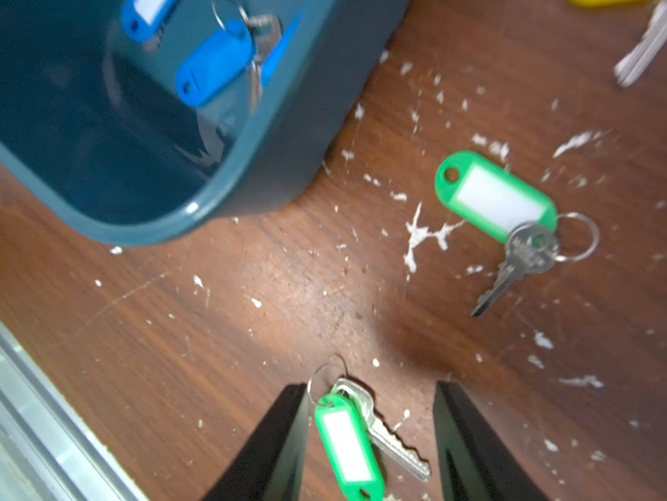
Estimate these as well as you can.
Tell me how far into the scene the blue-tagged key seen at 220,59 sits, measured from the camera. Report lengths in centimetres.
Approx. 15.1 centimetres
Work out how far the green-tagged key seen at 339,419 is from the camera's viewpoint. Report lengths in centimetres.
Approx. 13.6 centimetres
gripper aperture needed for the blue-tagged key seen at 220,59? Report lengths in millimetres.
Approx. 24 millimetres
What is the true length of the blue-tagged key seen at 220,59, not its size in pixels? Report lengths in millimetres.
Approx. 48 millimetres
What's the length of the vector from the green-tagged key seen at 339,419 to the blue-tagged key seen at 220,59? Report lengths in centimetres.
Approx. 16.7 centimetres
